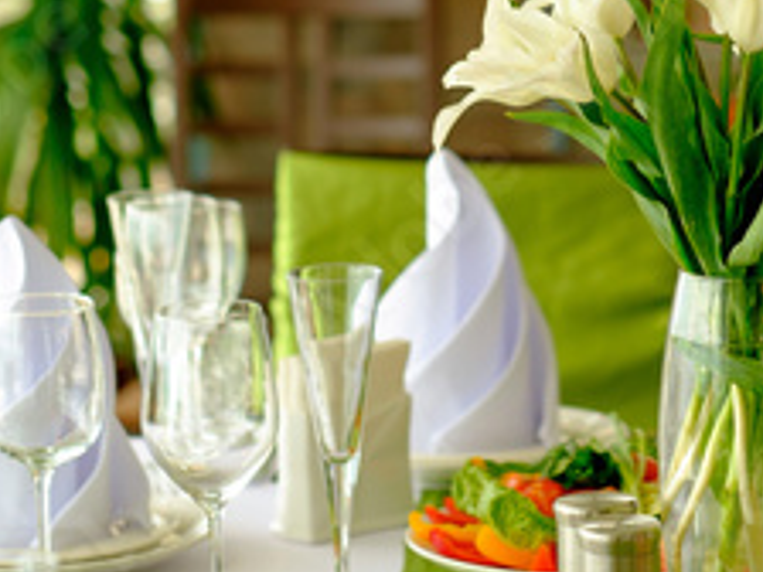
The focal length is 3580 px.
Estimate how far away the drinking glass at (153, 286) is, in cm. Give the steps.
Edge pixels: (139, 190), (139, 373)
True span ≈ 13.0 cm
Span in the image = 373 - 190 = 183 px
Distance from the camera = focal length · true span / span in the image = 3580 · 13.0 / 183 = 254.3 cm
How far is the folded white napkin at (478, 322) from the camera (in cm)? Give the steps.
Edge pixels: (433, 153), (522, 450)
True span ≈ 22.6 cm
Span in the image = √((522 - 433)² + (450 - 153)²) = 310 px
Distance from the camera = focal length · true span / span in the image = 3580 · 22.6 / 310 = 261.0 cm
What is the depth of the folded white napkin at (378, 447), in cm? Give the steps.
Edge pixels: (378, 341), (378, 532)
True span ≈ 12.8 cm
Span in the image = 532 - 341 = 191 px
Distance from the camera = focal length · true span / span in the image = 3580 · 12.8 / 191 = 239.9 cm
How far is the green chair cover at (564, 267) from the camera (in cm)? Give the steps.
Edge pixels: (274, 186), (669, 308)
True span ≈ 34.9 cm
Span in the image = √((669 - 274)² + (308 - 186)²) = 413 px
Distance from the camera = focal length · true span / span in the image = 3580 · 34.9 / 413 = 302.5 cm
